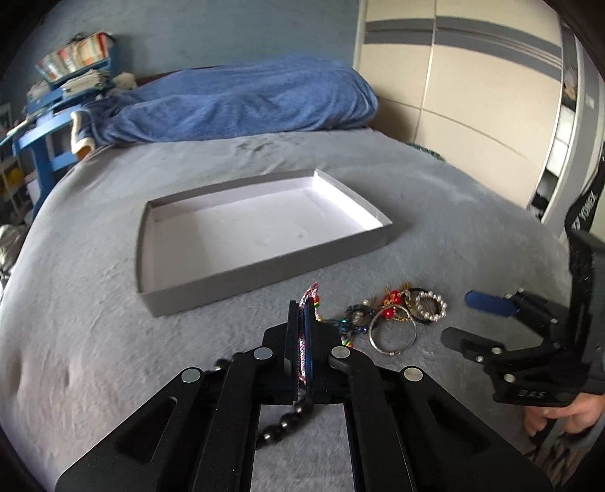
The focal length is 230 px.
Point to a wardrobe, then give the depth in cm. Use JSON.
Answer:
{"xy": [472, 94], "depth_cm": 82.7}

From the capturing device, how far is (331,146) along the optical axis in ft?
2.249

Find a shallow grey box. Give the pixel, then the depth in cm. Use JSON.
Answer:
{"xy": [264, 265], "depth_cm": 20.7}

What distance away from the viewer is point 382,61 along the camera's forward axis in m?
1.307

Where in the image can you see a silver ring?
(393, 333)

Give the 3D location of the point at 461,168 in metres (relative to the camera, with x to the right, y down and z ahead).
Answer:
(0.951, -0.488, 1.091)

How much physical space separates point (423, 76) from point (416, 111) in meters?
0.272

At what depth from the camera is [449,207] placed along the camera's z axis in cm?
42.4

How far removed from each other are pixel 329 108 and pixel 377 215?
77.8cm

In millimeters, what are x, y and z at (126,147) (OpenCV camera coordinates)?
(-695, -407, 655)

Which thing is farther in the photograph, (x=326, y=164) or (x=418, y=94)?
(x=418, y=94)

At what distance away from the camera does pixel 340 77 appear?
0.849 meters

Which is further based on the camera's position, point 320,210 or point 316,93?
point 316,93

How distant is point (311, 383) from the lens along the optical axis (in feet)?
0.226

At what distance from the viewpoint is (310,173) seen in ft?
1.302

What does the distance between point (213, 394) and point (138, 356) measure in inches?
5.99

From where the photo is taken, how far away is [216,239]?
282 millimetres

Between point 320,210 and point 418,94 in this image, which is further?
point 418,94

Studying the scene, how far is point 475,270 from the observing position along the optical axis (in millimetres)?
272

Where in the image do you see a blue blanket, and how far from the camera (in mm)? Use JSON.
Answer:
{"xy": [246, 101], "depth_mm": 790}

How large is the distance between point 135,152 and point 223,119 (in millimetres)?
364
